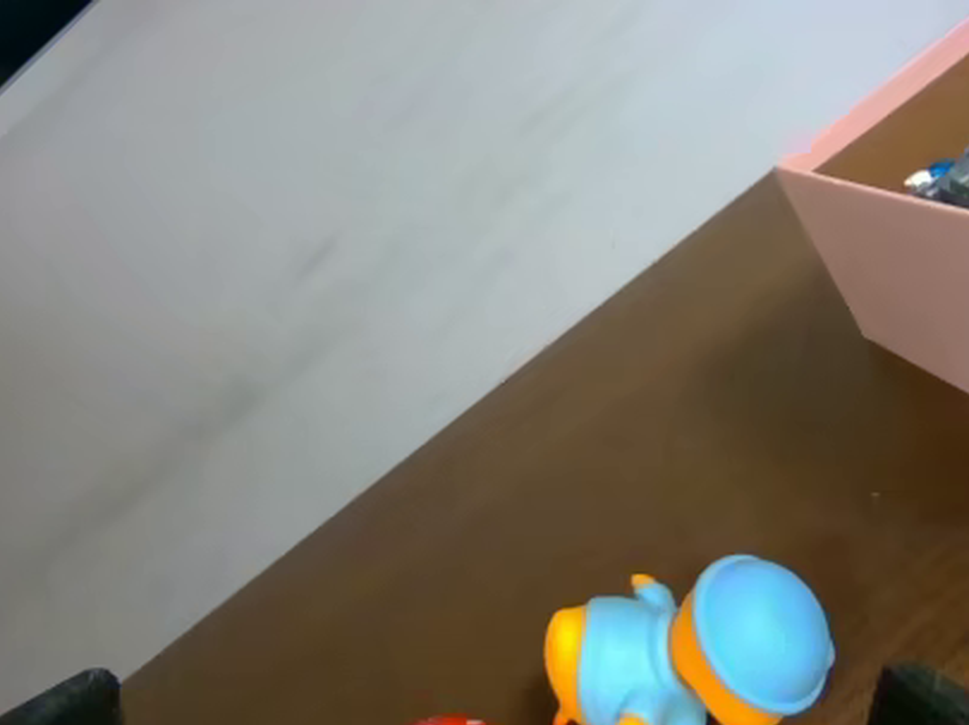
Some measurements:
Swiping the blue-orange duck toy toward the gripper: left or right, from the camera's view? left
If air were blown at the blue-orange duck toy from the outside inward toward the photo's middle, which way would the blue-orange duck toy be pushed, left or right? left
